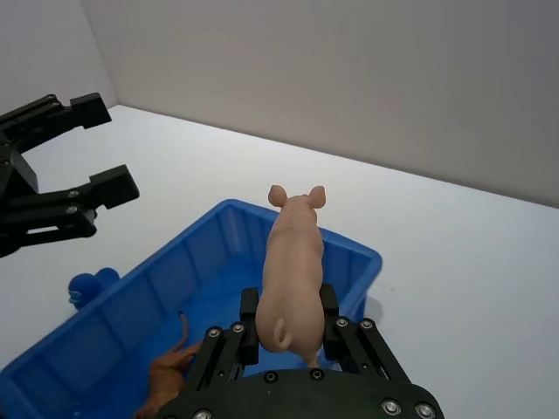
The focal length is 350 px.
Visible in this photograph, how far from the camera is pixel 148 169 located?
22.90 inches

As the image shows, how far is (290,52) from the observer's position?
510mm

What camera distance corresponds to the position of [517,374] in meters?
0.268

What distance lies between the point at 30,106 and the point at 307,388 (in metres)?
0.222

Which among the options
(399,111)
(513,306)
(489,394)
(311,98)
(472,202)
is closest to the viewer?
(489,394)

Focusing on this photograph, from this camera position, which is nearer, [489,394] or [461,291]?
[489,394]

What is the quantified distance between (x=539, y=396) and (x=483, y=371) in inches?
1.44

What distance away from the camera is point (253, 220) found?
352mm

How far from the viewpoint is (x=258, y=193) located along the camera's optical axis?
1.634 ft

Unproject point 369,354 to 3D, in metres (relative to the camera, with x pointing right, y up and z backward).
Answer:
(0.036, -0.057, -0.134)

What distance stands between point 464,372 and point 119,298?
0.942 feet

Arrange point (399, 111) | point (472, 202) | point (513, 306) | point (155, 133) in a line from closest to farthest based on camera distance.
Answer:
point (513, 306) < point (472, 202) < point (399, 111) < point (155, 133)

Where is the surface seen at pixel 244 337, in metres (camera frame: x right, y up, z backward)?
(-0.014, -0.053, -0.144)

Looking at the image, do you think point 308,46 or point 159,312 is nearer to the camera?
point 159,312

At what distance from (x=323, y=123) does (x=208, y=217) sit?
0.937ft

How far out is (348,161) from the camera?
539 mm

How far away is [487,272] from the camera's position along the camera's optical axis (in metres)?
0.348

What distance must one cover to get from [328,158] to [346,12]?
0.204 metres

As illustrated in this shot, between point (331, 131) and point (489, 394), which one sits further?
point (331, 131)

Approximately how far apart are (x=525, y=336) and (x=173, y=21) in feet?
2.212

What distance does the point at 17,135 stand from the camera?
0.663ft

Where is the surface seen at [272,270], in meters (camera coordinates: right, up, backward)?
(-0.002, -0.028, -0.161)

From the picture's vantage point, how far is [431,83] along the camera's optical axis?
0.424 m
